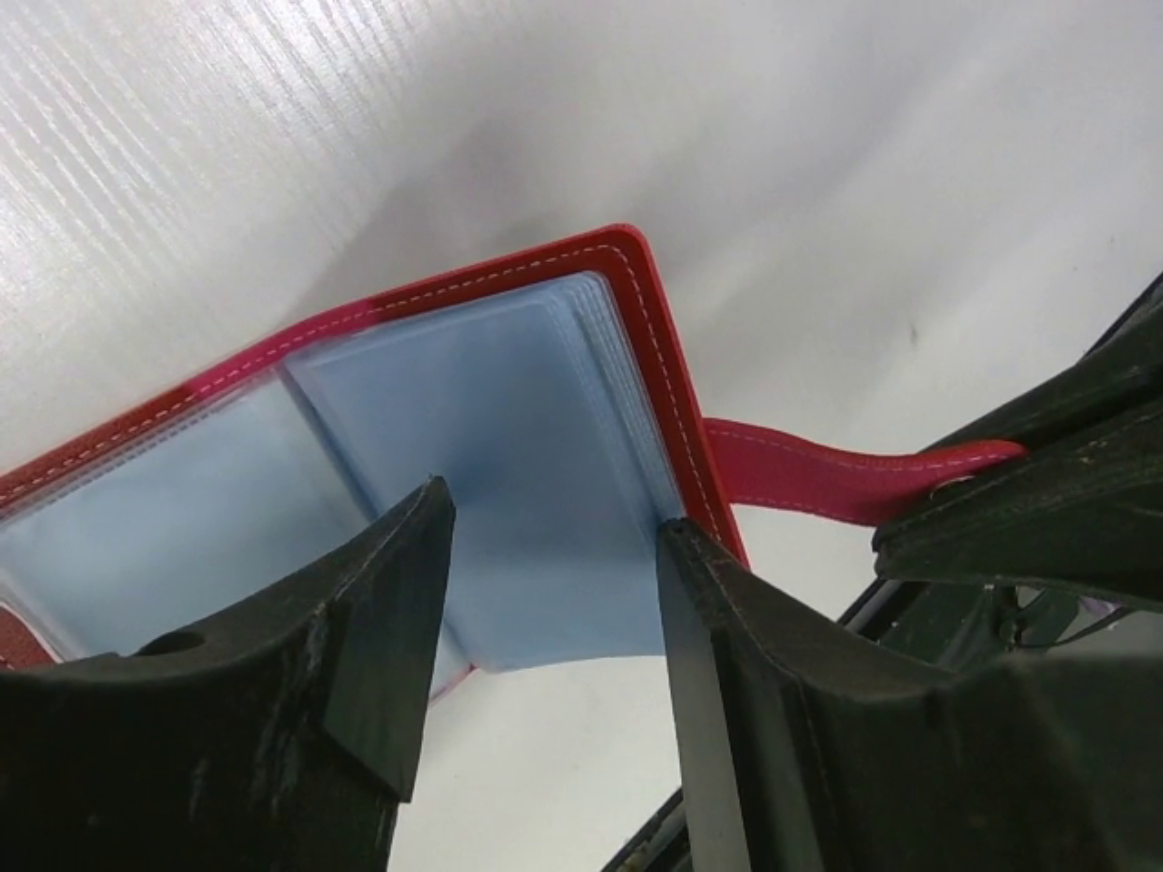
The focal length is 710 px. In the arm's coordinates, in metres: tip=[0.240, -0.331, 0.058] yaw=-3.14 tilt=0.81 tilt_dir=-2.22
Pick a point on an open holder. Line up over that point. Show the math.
Open holder: at (493, 398)
Where the gripper would land: (555, 534)
Offset right in the image ≈ -0.013 m
Offset up in the image ≈ 0.031 m
Image right, in the arm's axes = (cos(yaw), sin(yaw)) = (cos(-3.14), sin(-3.14)) = (-1.000, -0.002)
Image up, in the arm's axes = (-sin(yaw), cos(yaw)) = (0.002, -1.000)
Move = offset right × image right + offset up × image up = -0.013 × (-1.000, -0.002) + 0.031 × (0.002, -1.000) = (0.013, -0.031) m
Goal = tip + move = (0.240, -0.331) + (0.013, -0.031) = (0.253, -0.362) m
Length of the move = √(0.013² + (-0.031)²) = 0.034 m
Already lined up (within 0.02 m)? 0.034 ≥ 0.02, so no
